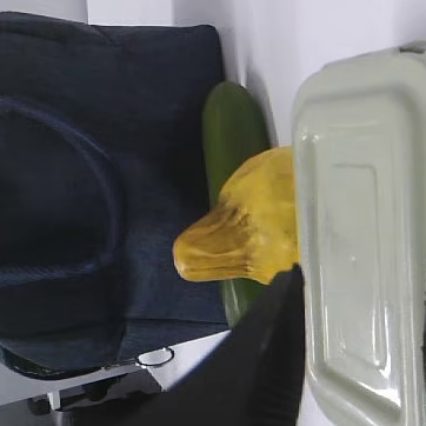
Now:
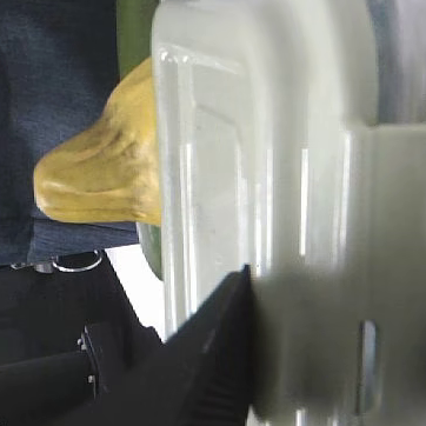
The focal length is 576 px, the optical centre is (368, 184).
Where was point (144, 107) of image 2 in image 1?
[252, 190]
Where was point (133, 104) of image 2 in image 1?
[243, 189]
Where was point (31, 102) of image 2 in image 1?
[135, 218]
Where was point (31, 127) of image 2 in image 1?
[130, 240]
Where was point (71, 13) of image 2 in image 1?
[165, 148]
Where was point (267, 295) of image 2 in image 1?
moved
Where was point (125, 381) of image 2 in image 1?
on the gripper
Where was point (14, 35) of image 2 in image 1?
[126, 167]
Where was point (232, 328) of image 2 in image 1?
on the gripper
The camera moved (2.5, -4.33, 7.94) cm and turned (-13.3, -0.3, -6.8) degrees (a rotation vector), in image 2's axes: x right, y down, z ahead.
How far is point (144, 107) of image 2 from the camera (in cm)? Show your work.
Match in image 1: (252, 190)
Lens distortion: small
With the camera's turn undone = (252, 190) rotated by (13.3, 0.3, 6.8) degrees = (260, 40)
Parallax in x = 260 - 144 = 116 px
Pixels from centre = 260 - 368 = -108 px
Depth = (focal length · move right - pixels from centre · move ahead) / parallax = (576 · 2.5 - (-108) · 7.94) / 116 = (1440 - (-857.52)) / 116 = 2297.52 / 116 = 19.8 cm
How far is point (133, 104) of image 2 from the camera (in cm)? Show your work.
Match in image 1: (243, 189)
Lens distortion: small
With the camera's turn undone = (243, 189) rotated by (13.3, 0.3, 6.8) degrees = (251, 38)
Parallax in x = 251 - 133 = 118 px
Pixels from centre = 251 - 368 = -117 px
Depth = (focal length · move right - pixels from centre · move ahead) / parallax = (576 · 2.5 - (-117) · 7.94) / 118 = (1440 - (-928.98)) / 118 = 2368.98 / 118 = 20.1 cm
